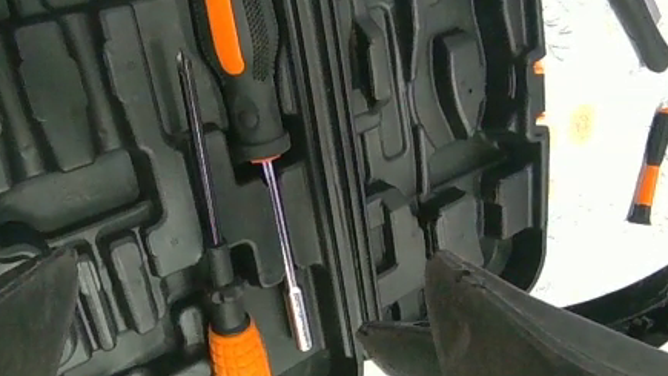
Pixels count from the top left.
Which direction and how far sideways to align the fingertips with the case, in mm? Format: JSON Count right as positive.

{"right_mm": -68}

How far to go forward till I'm level with the case, in mm? Format: JSON

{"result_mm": 92}

